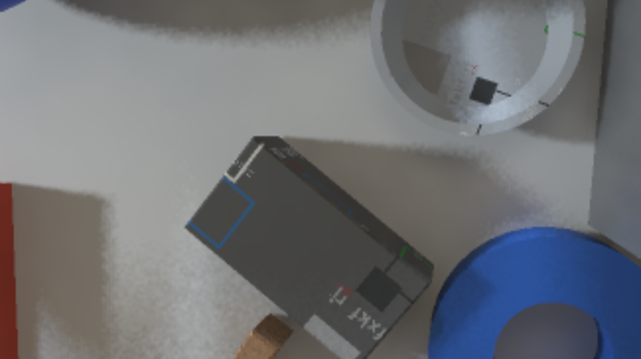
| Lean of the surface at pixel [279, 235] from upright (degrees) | 90 |
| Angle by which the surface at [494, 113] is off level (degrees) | 60 |
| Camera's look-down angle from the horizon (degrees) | 78 |
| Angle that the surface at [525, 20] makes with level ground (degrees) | 0 |
